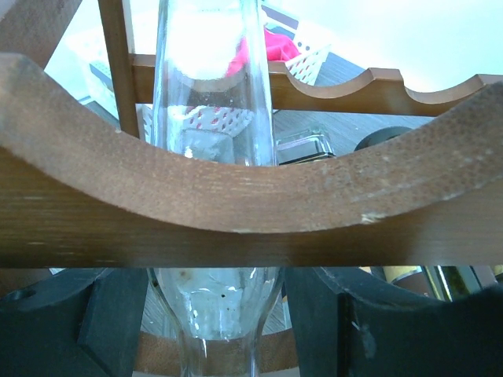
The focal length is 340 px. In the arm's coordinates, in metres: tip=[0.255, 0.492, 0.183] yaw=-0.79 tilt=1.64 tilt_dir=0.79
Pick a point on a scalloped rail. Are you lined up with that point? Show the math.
Scalloped rail: pixel (207, 188)
Going straight down, the gripper lands at: (215, 233)
Error right in the image ~ -0.005 m
Error up in the image ~ -0.050 m, ignoring height (the point only appears above the landing spot because of the viewpoint)
Image right, in the arm's axes = (cos(yaw), sin(yaw)) = (cos(-0.79), sin(-0.79)) = (0.704, -0.710)
Image up, in the arm's axes = (-sin(yaw), cos(yaw)) = (0.710, 0.704)
Move = error right * image right + error up * image up = -0.005 * (0.704, -0.710) + (-0.050) * (0.710, 0.704) = (-0.039, -0.032) m
Target = tip + move = (0.255, 0.492) + (-0.039, -0.032) = (0.216, 0.460) m
Distance to move = sqrt((-0.039)**2 + (-0.032)**2) = 0.050 m
Lined up (within 0.02 m)? 0.050 >= 0.02, so no
